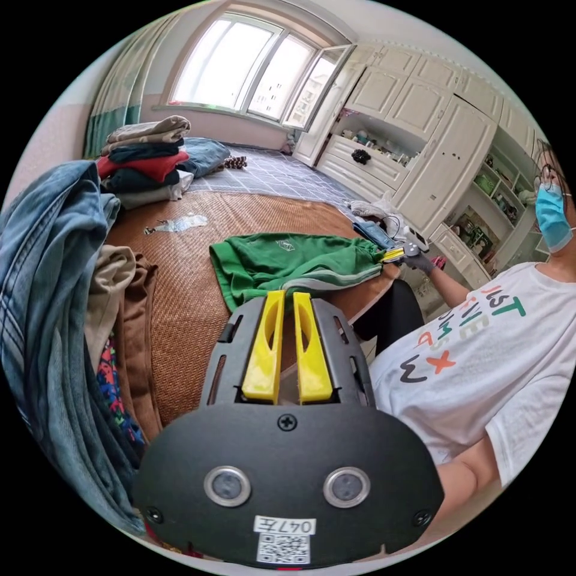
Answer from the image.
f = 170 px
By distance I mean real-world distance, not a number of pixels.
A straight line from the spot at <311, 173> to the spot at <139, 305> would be 3.38 m long.
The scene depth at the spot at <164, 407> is 0.26 m.
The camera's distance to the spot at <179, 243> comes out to 0.56 m.
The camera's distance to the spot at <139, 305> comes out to 0.34 m.
